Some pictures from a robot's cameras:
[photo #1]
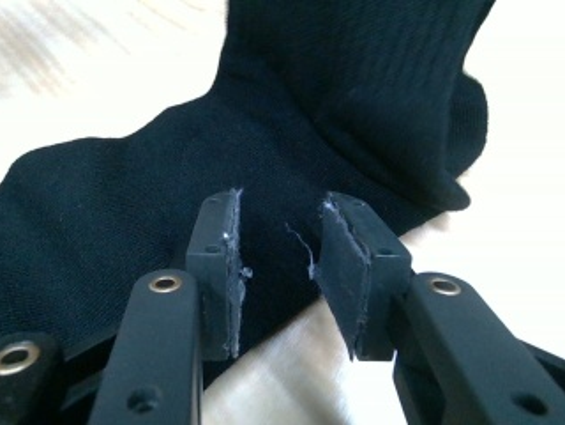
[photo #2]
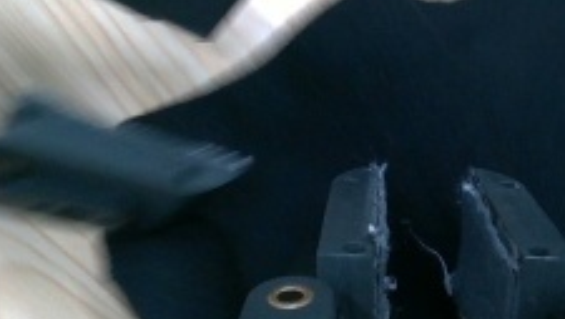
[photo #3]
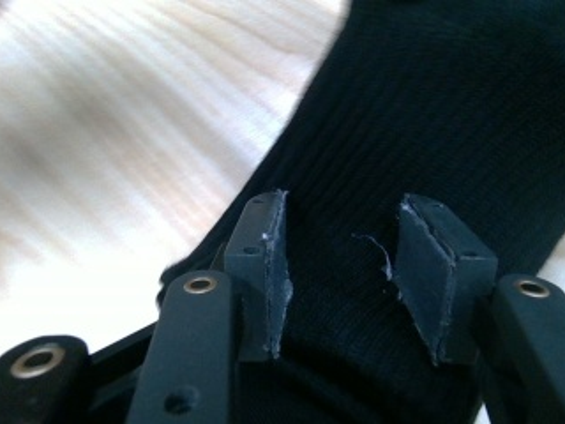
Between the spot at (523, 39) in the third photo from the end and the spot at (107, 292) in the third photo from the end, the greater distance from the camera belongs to the spot at (523, 39) in the third photo from the end.
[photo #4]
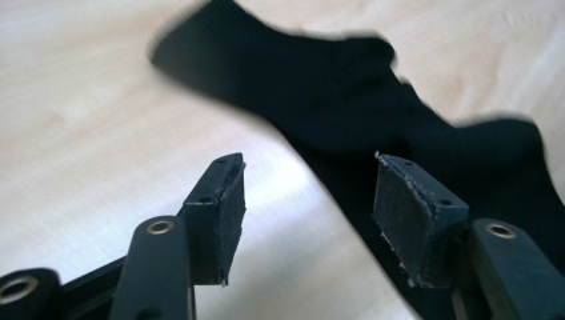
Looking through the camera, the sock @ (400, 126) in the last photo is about 17 cm away.
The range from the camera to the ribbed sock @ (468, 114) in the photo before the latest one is 11 cm.
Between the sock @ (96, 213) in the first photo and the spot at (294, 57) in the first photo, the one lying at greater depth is the spot at (294, 57) in the first photo.
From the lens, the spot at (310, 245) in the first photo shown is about 10 cm away.
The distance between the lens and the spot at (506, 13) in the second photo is 15 cm.
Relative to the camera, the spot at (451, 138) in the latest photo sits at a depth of 16 cm.
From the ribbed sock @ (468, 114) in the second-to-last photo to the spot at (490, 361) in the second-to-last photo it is 8 cm.
